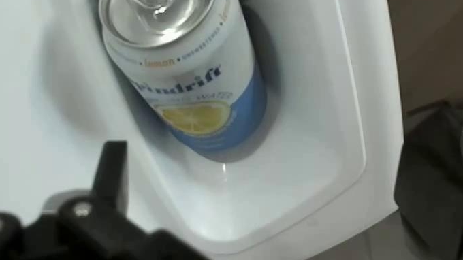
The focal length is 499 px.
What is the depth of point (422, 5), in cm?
168.5
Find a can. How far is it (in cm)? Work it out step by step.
Pixel: (195, 69)
Opposite edges: (119, 68), (247, 30)
Span in the image = √((247 − 119)² + (68 − 30)²) = 134 px
True span ≈ 6.7 cm
Distance from the camera = focal length × true span ÷ span in the image = 499 × 6.7 ÷ 134 = 25.0 cm
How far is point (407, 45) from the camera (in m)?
1.80
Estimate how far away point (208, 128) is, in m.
0.29
